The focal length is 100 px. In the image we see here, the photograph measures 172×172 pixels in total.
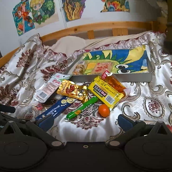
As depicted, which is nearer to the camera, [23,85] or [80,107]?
[80,107]

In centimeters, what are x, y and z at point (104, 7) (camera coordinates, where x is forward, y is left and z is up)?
(58.0, -14.3, 61.6)

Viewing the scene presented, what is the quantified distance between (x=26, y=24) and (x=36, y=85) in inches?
30.89

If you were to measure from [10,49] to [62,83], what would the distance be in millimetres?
1117

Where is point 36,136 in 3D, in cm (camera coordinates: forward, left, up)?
(6.1, 3.7, -3.7)

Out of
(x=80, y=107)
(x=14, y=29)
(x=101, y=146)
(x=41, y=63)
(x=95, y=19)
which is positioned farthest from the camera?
(x=14, y=29)

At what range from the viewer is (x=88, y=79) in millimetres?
369

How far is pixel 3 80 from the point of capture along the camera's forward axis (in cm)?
35.5

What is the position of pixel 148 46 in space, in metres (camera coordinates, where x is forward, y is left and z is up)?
(0.435, -0.346, 0.224)

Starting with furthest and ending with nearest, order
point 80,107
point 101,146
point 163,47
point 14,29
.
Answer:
point 14,29
point 163,47
point 80,107
point 101,146

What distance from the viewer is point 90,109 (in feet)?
0.934

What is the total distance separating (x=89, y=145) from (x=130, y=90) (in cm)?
28.2

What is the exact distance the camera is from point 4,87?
1.058 ft

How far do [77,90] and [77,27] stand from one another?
0.577 metres

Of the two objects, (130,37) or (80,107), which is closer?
(80,107)

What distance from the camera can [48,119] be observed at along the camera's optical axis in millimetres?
109

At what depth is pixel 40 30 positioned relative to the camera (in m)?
0.752

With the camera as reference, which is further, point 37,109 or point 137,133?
point 37,109

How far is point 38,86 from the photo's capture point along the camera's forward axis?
398 millimetres

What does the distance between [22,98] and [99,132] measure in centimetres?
34.8

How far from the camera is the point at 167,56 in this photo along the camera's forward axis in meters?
0.318

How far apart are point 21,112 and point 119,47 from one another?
596 mm

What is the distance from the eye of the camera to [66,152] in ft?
0.153
